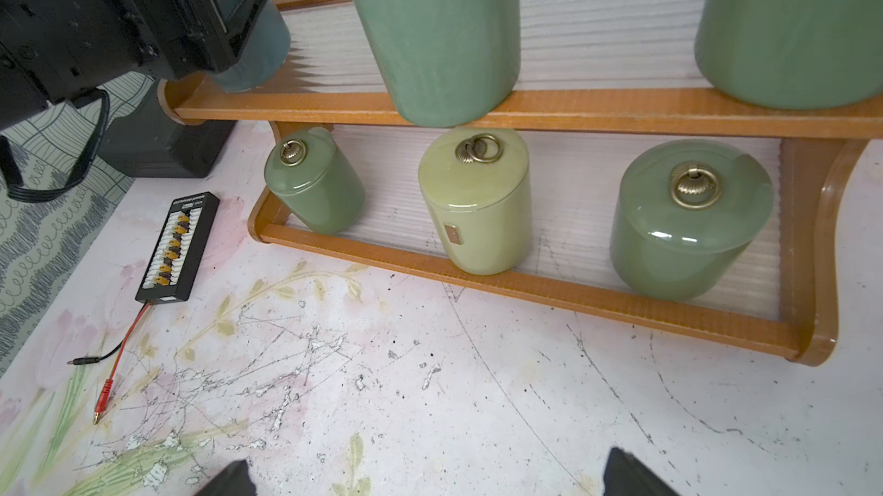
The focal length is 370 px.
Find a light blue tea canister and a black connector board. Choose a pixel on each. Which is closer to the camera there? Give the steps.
Light blue tea canister: pixel (262, 47), depth ≈ 28.1 cm
Black connector board: pixel (178, 248), depth ≈ 46.6 cm
Compare the depths: 28.1 < 46.6
Closer to the camera: light blue tea canister
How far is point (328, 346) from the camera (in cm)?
35.8
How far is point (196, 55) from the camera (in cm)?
22.1
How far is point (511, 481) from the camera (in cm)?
26.4
